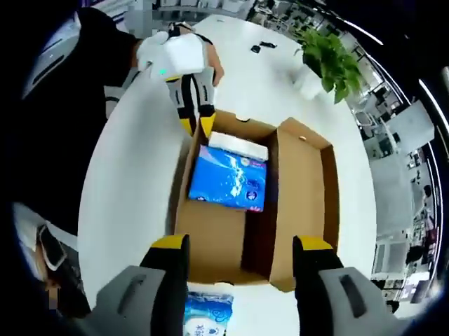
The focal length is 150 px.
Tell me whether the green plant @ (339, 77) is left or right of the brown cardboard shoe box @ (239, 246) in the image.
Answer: Right.
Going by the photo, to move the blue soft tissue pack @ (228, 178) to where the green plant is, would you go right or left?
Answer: Right.
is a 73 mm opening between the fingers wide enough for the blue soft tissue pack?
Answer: Nope.
